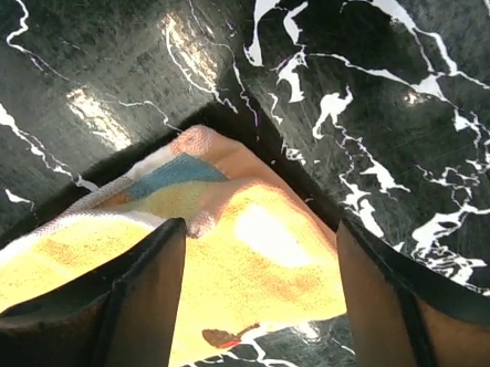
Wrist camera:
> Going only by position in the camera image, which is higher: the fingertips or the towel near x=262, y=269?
the fingertips
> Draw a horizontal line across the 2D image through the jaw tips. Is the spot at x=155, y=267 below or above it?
below
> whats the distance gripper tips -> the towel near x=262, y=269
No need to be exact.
0.05 m
